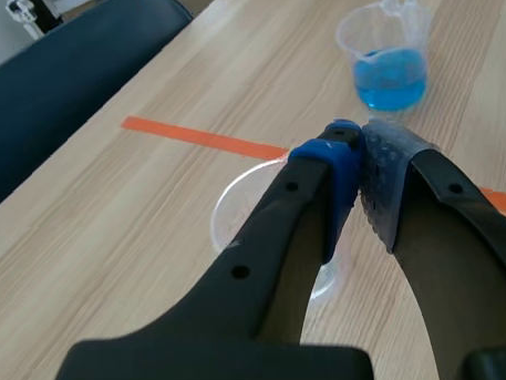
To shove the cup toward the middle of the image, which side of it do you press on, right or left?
right

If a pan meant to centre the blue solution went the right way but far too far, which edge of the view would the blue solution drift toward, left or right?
left

